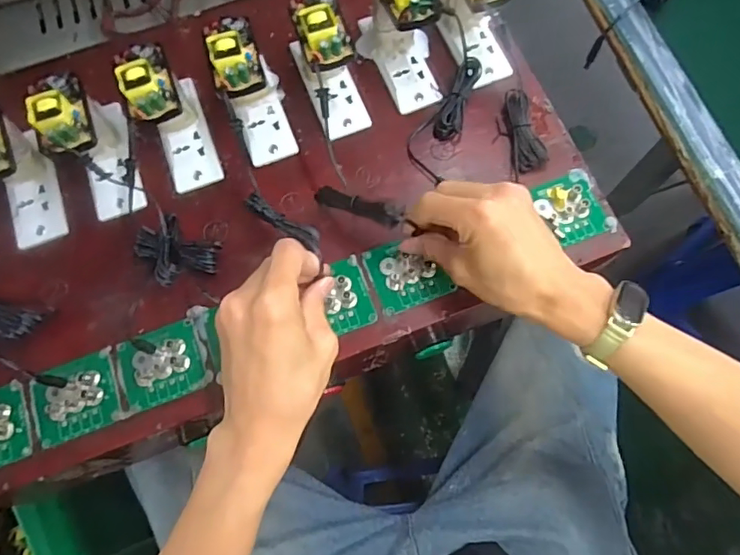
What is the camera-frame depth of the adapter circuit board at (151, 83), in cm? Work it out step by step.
Edges: (131, 46), (160, 122)
True size across the line of sight ≈ 6.6 cm
Size in the image = √((160 − 131)² + (122 − 46)²) = 81 px
Focal length ≈ 530 px
Depth = focal length × true size ÷ size in the image = 530 × 6.6 ÷ 81 = 43.2 cm
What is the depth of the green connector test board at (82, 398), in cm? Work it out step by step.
Edges: (32, 413), (117, 381)
True size across the line of sight ≈ 7.4 cm
Size in the image = √((117 − 32)² + (413 − 381)²) = 91 px
Depth = focal length × true size ÷ size in the image = 530 × 7.4 ÷ 91 = 43.1 cm
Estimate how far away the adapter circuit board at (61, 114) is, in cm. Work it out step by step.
Edges: (48, 75), (68, 153)
True size across the line of sight ≈ 6.4 cm
Size in the image = √((68 − 48)² + (153 − 75)²) = 81 px
Depth = focal length × true size ÷ size in the image = 530 × 6.4 ÷ 81 = 41.9 cm
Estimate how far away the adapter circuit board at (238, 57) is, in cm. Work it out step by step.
Edges: (224, 17), (245, 96)
True size across the line of sight ≈ 6.6 cm
Size in the image = √((245 − 224)² + (96 − 17)²) = 82 px
Depth = focal length × true size ÷ size in the image = 530 × 6.6 ÷ 82 = 42.7 cm
